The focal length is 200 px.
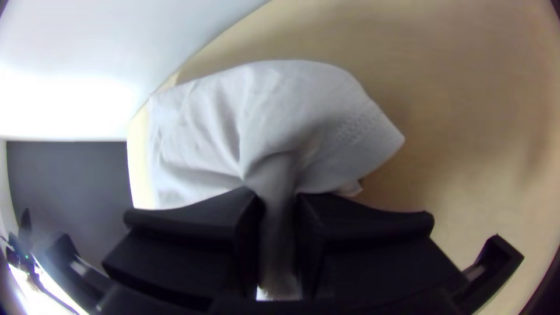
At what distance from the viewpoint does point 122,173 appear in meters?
1.329

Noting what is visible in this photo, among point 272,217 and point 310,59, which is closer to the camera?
point 272,217

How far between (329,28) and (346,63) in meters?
0.028

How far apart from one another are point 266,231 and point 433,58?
0.118m

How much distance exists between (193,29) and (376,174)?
0.832 feet

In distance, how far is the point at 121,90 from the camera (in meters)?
0.342

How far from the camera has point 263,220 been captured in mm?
85

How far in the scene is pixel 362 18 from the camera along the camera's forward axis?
0.317 ft

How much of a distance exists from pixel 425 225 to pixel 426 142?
0.057 metres

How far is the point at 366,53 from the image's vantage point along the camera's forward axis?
98 millimetres

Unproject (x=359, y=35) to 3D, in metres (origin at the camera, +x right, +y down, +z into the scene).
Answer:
(0.046, -0.056, 0.099)

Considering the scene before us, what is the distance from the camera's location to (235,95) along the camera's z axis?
0.136 meters

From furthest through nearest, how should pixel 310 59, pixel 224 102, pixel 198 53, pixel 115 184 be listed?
pixel 115 184, pixel 198 53, pixel 224 102, pixel 310 59

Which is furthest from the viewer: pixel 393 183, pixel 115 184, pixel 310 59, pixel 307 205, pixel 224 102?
pixel 115 184

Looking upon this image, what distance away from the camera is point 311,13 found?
11.9cm

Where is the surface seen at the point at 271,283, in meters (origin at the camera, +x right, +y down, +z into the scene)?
(-0.004, 0.076, 0.080)

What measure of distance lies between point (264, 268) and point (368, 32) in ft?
0.446

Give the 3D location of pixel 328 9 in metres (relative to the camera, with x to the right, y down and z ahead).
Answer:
(0.032, -0.082, 0.110)

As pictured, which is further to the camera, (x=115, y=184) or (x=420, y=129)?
(x=115, y=184)

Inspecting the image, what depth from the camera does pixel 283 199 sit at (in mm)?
86

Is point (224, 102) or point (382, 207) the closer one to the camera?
point (382, 207)

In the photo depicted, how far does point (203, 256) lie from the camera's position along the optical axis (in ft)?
0.116

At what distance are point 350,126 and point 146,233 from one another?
3.54 inches
